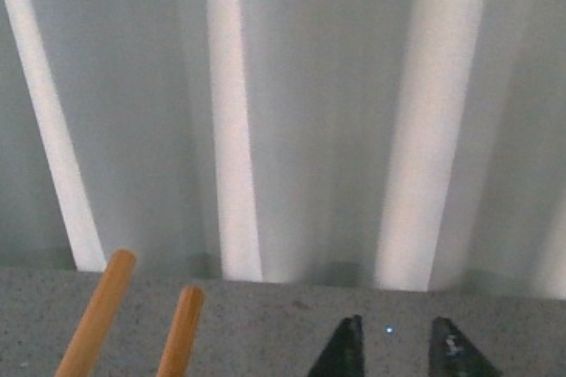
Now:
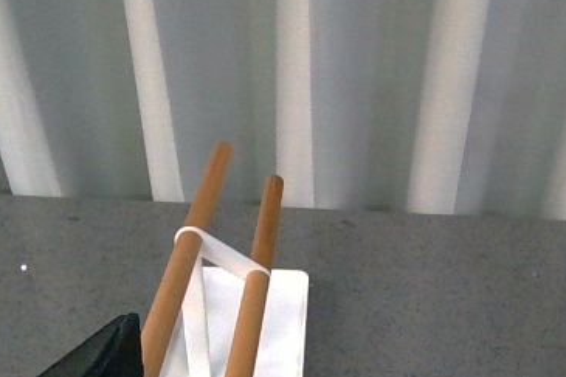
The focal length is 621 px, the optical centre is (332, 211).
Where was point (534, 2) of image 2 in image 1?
[530, 54]
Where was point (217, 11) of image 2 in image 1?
[136, 56]
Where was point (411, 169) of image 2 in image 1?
[379, 239]
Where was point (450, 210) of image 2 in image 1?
[424, 286]
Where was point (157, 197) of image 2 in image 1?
[79, 264]
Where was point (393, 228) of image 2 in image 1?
[354, 312]
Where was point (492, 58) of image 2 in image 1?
[476, 121]
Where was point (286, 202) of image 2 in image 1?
[230, 272]
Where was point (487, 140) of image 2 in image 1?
[469, 211]
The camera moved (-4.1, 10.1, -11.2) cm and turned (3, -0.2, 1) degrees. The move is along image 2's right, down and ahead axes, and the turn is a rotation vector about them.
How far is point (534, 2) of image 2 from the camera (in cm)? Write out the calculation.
Same point in image 1: (530, 54)
Lens distortion: small
Corrected for the turn = (530, 54) rotated by (-3, 0.2, -1) degrees = (528, 85)
Disparity in y = 85 - 2 = 83 px
Pixels from centre = 85 - 211 = -126 px
Depth = (focal length · move down - pixels from centre · move ahead) / disparity = (621 · 10.1 - (-126) · (-11.2)) / 83 = (6272.1 - 1411.2) / 83 = 4860.9 / 83 = 58.6 cm
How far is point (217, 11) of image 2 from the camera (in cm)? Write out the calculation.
Same point in image 1: (136, 56)
Lens distortion: small
Corrected for the turn = (136, 56) rotated by (-3, 0.2, -1) degrees = (138, 94)
Disparity in y = 94 - 11 = 83 px
Pixels from centre = 94 - 211 = -117 px
Depth = (focal length · move down - pixels from centre · move ahead) / disparity = (621 · 10.1 - (-117) · (-11.2)) / 83 = (6272.1 - 1310.4) / 83 = 4961.7 / 83 = 59.8 cm
